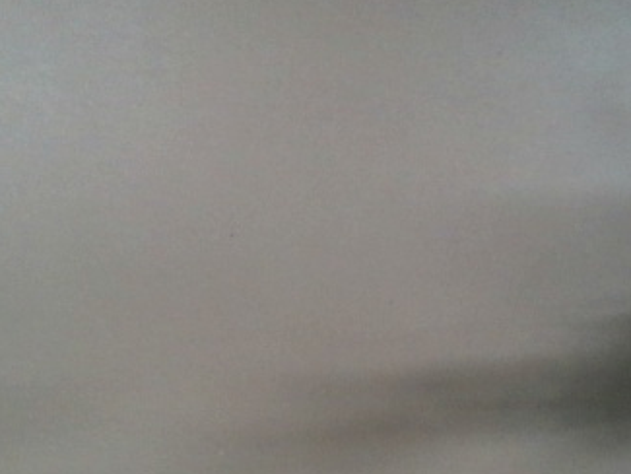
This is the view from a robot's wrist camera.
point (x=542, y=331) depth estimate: 58.1 cm
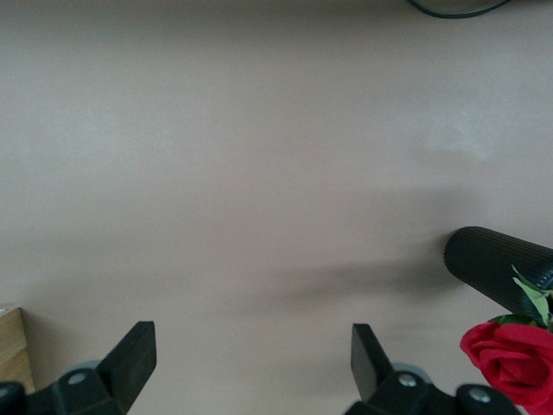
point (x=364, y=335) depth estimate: 13.3 cm
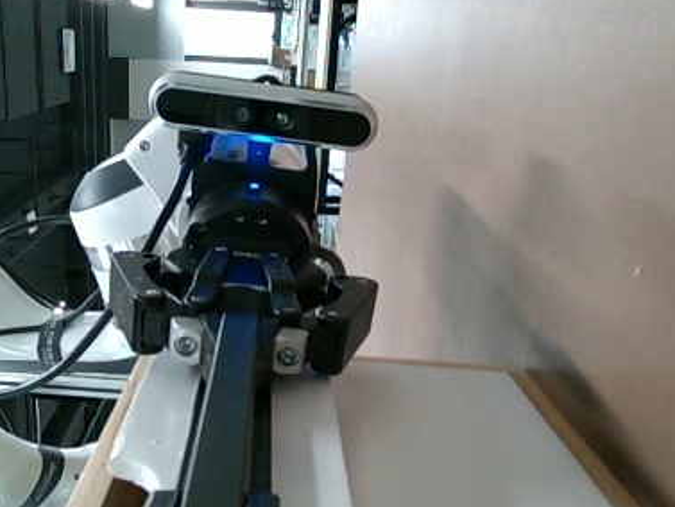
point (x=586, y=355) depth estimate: 31.9 cm
